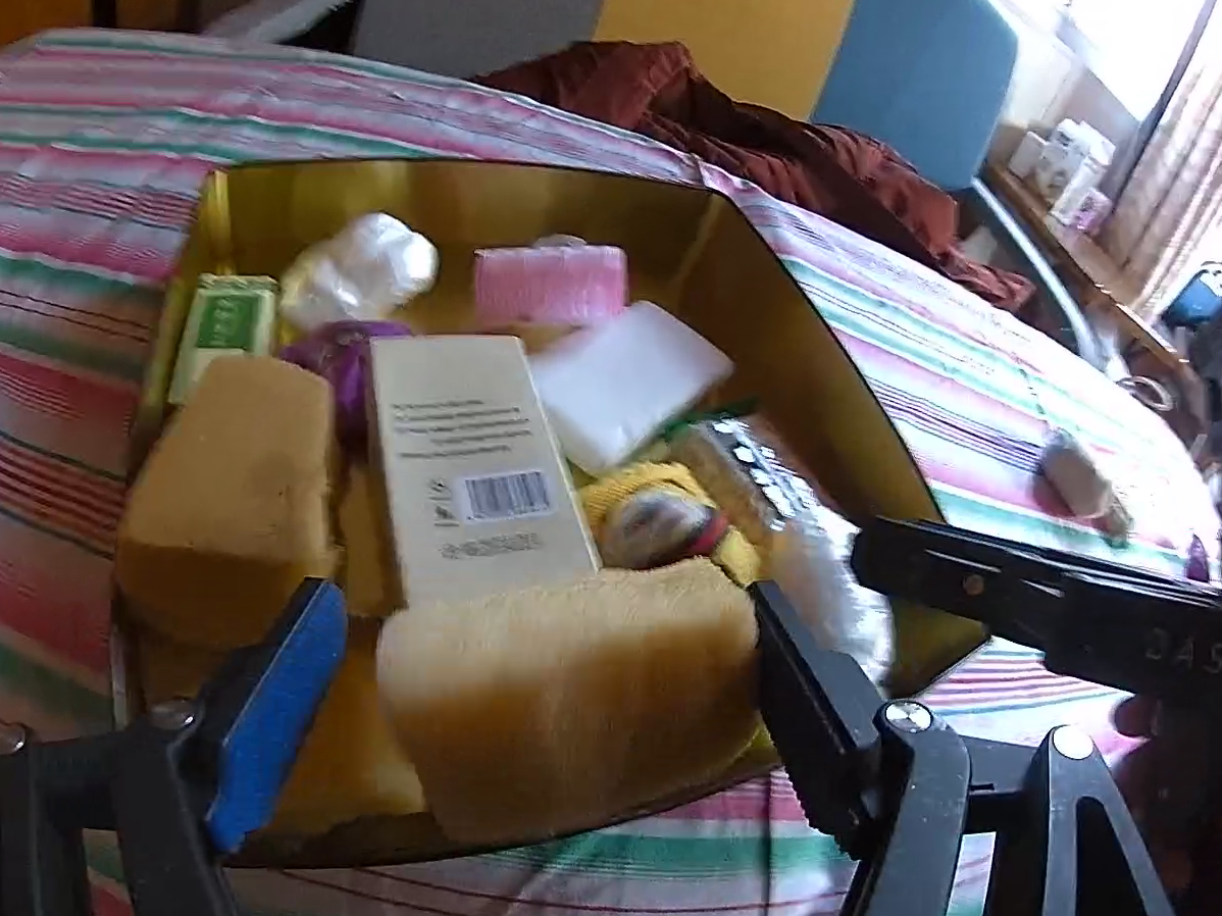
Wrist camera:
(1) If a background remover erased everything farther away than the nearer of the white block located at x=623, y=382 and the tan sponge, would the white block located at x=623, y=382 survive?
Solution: no
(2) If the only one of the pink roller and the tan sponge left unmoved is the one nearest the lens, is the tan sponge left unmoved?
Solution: yes
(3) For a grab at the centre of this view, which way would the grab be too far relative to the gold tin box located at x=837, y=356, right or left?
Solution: left
